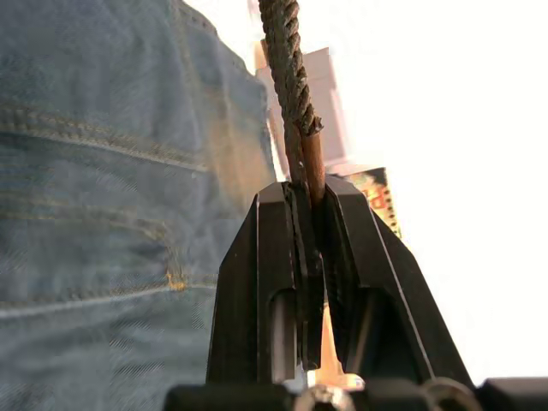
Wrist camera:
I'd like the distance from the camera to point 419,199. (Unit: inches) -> 26.5
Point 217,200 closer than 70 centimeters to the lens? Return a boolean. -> true
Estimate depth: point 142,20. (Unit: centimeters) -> 24.5
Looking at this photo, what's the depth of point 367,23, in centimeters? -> 75.3
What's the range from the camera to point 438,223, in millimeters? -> 661
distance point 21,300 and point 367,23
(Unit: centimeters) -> 83.3
